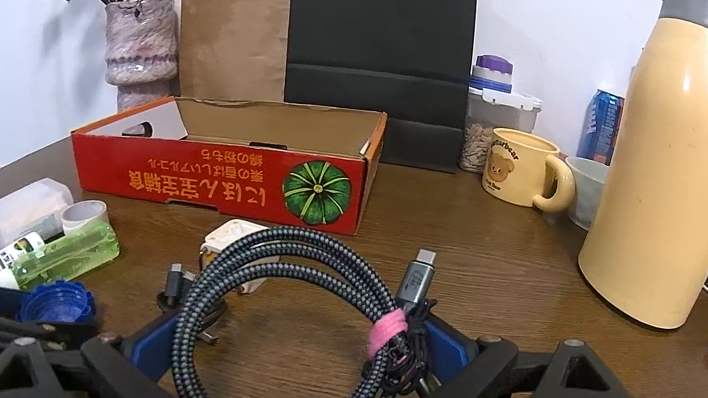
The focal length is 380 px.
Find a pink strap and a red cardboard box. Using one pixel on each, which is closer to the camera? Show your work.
Pink strap: at (392, 324), depth ≈ 12.7 cm
Red cardboard box: at (263, 161), depth ≈ 32.4 cm
Depths: 12.7 < 32.4
Answer: pink strap
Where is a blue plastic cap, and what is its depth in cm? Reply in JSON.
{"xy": [60, 300], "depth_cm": 20.7}
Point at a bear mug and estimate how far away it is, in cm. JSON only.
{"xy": [524, 165], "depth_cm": 40.0}
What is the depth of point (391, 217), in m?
0.375
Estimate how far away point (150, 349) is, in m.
0.104
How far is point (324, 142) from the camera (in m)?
0.534
